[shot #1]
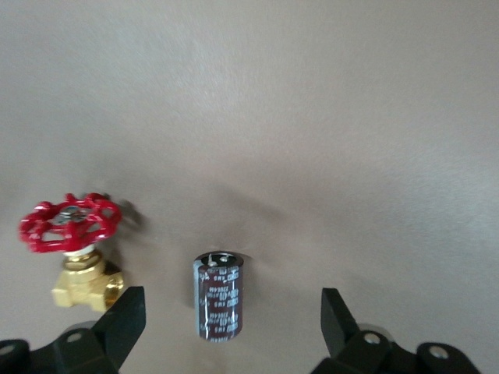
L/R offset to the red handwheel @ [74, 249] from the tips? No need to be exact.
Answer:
From here, 3 inches left.
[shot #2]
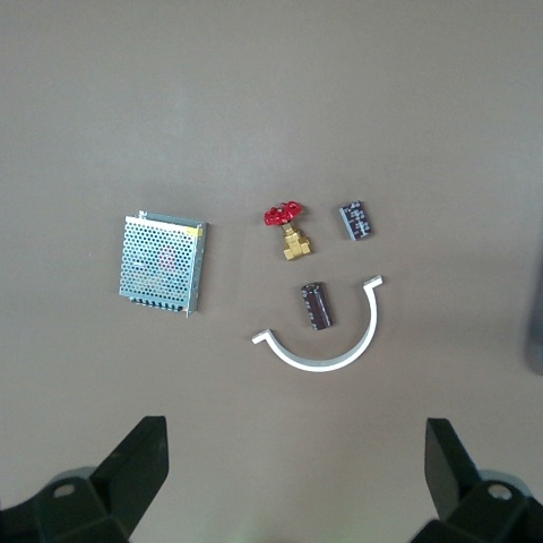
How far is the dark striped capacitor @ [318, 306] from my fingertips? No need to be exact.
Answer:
I estimate 17 inches.
